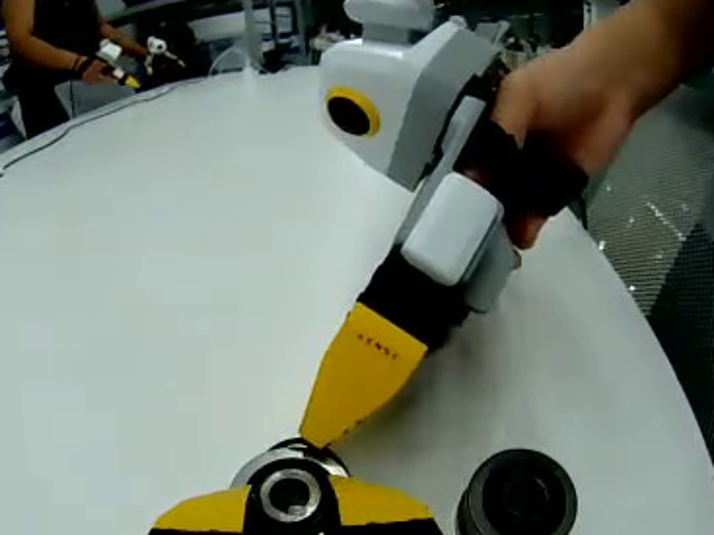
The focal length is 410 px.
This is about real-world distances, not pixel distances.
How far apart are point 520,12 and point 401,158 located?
686.3 cm

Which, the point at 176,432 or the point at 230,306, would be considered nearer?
the point at 176,432

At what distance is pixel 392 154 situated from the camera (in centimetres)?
18.1

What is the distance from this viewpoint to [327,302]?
23.0cm

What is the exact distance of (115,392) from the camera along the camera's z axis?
0.168m

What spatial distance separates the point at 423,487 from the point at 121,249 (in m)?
0.274

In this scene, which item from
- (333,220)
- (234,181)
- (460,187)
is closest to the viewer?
(460,187)

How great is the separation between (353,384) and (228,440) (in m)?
0.068

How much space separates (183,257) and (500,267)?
21.6cm

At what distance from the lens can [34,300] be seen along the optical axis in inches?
8.97

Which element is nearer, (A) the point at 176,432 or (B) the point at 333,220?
(A) the point at 176,432

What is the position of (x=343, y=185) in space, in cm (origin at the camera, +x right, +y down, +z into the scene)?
(-1.1, -7.5, 37.5)

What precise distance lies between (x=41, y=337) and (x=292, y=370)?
0.162 metres

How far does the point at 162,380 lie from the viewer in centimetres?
17.7

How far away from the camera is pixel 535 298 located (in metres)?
0.236

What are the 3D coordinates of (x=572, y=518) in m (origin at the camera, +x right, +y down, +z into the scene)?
(0.077, 0.079, 0.105)

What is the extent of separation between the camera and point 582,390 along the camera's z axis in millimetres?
176

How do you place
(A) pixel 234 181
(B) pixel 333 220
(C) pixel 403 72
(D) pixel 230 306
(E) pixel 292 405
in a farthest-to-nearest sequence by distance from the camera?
(A) pixel 234 181
(B) pixel 333 220
(D) pixel 230 306
(E) pixel 292 405
(C) pixel 403 72

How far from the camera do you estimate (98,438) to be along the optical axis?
0.473 feet

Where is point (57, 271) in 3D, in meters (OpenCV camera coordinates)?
(-0.231, -0.001, 0.261)

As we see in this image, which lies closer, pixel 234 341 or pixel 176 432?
pixel 176 432

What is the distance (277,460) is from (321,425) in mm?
20

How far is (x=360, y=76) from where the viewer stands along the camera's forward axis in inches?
6.20
